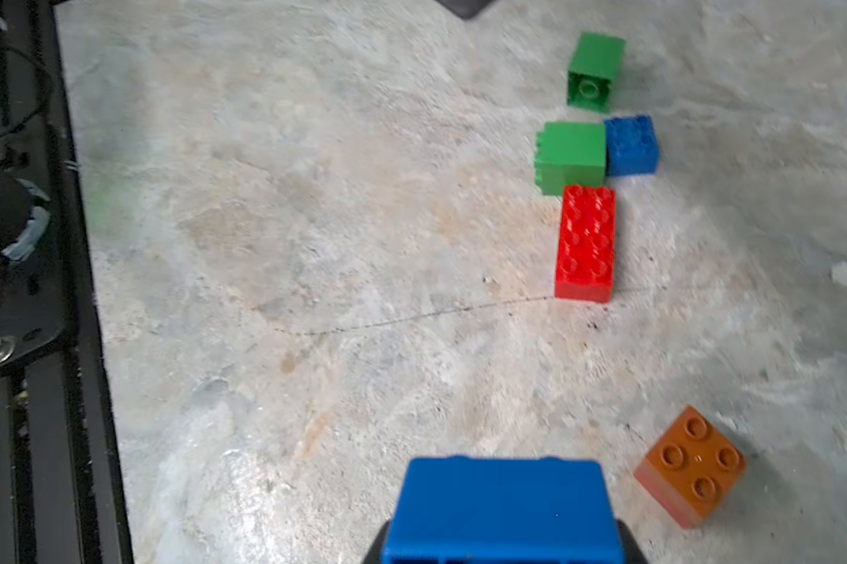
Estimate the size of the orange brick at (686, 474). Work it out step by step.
True size ≈ 4.1 cm
Edges: (660, 504), (723, 434)
Size in pixels = √((723 - 660)² + (504 - 434)²) = 94 px
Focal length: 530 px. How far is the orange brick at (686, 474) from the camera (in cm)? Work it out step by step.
Depth = focal length · true size / size in pixels = 530 · 4.1 / 94 = 23.1 cm
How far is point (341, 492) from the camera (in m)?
0.266
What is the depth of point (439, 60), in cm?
41.8
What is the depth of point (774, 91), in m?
0.385
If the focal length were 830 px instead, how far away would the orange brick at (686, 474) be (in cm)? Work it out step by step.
Depth = focal length · true size / size in pixels = 830 · 4.1 / 94 = 36.2 cm
